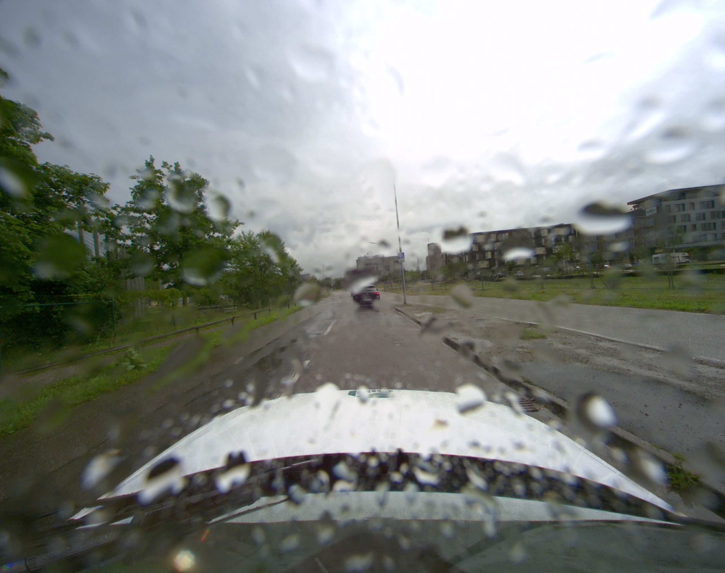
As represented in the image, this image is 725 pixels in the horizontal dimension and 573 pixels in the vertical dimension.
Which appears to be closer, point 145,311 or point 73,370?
point 73,370

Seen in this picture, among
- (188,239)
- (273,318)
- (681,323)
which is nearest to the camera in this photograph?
(681,323)

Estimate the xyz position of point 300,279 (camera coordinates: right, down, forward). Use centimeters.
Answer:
(-1008, -119, 4520)

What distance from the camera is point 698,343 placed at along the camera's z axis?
4374 millimetres

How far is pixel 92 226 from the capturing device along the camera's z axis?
12.3m

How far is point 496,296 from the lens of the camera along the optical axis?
49.5 feet

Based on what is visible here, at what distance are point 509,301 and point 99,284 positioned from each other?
16936mm

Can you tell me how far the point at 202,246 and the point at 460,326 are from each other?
1759cm

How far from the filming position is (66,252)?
1204 centimetres

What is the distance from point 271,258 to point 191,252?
15312 millimetres

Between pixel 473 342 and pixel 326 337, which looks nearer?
pixel 473 342

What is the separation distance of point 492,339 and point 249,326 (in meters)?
9.14

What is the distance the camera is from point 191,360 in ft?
23.9

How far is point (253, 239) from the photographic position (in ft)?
107

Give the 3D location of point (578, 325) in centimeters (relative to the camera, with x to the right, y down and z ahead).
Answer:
(522, 92, 652)

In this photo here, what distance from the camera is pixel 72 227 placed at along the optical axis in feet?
32.5

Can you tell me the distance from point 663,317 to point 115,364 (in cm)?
1248

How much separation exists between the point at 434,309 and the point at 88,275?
14.1 m

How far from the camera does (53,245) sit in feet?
32.2

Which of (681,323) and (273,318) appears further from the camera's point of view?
(273,318)

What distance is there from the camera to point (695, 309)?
652cm

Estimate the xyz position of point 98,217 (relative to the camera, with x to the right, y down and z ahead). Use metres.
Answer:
(-11.50, -2.98, 12.15)

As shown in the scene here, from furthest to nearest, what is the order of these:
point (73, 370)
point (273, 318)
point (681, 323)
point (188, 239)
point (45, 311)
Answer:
point (188, 239) > point (273, 318) > point (45, 311) > point (73, 370) > point (681, 323)
